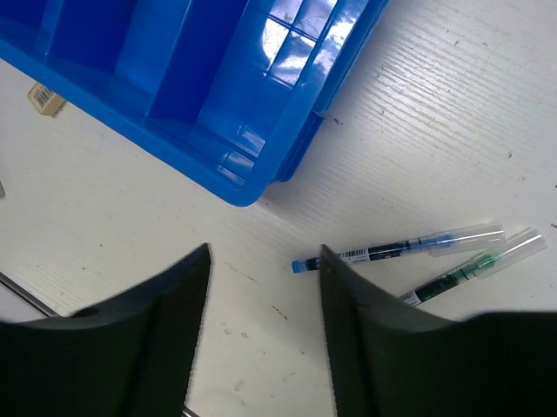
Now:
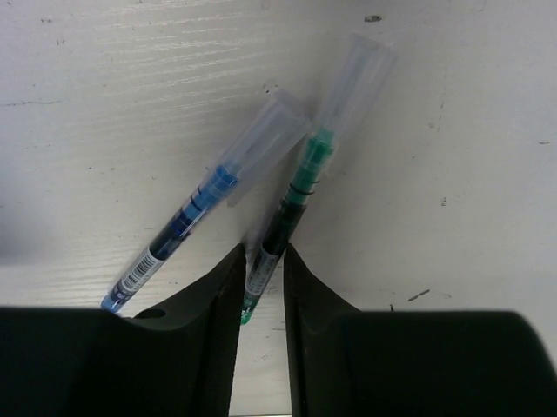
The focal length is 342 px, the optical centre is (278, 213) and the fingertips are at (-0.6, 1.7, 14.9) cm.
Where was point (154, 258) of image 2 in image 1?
[367, 253]
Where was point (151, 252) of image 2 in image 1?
[369, 250]
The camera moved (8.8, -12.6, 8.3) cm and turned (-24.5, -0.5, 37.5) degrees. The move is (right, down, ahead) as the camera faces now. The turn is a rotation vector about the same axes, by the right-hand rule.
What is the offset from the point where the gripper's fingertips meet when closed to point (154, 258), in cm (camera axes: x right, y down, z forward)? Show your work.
Same point in image 1: (367, 253)
Lens distortion: small
Corrected for the turn = (367, 253) rotated by (24.5, 0.5, -37.5) degrees = (334, 43)
Parallax in y = 43 - 258 = -215 px
Pixels from centre = 43 - 213 = -170 px
Depth = (focal length * move down - pixels from centre * move ahead) / parallax = (342 * (-12.6) - (-170) * 8.3) / (-215) = (-4309.2 - (-1411)) / (-215) = -2898.2 / (-215) = 13.5 cm
Right of the camera = (x - centre x) * depth / focal length = (154 - 278) * 13.5 / 342 = -4.9 cm
Down from the camera = (y - centre y) * depth / focal length = (258 - 213) * 13.5 / 342 = 1.8 cm
Offset = (right, down, depth) - fingertips = (-4.9, 1.8, 13.5) - (-0.6, 1.7, 14.9) = (-4.3, 0.1, -1.4) cm
If I closed now, would that point be between the fingertips? maybe
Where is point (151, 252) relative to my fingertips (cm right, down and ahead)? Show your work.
Same point in image 1: (369, 250)
Lens distortion: small
Corrected for the turn = (369, 250) rotated by (24.5, 0.5, -37.5) degrees = (334, 39)
Parallax in y = 39 - 252 = -213 px
Pixels from centre = 39 - 213 = -174 px
Depth = (focal length * move down - pixels from centre * move ahead) / parallax = (342 * (-12.6) - (-174) * 8.3) / (-213) = (-4309.2 - (-1444.2)) / (-213) = -2865 / (-213) = 13.5 cm
Right of the camera = (x - centre x) * depth / focal length = (151 - 278) * 13.5 / 342 = -5.0 cm
Down from the camera = (y - centre y) * depth / focal length = (252 - 213) * 13.5 / 342 = 1.5 cm
Offset = (right, down, depth) - fingertips = (-5.0, 1.5, 13.5) - (-0.6, 1.7, 14.9) = (-4.4, -0.2, -1.4) cm
If I closed now, would that point be between the fingertips? maybe
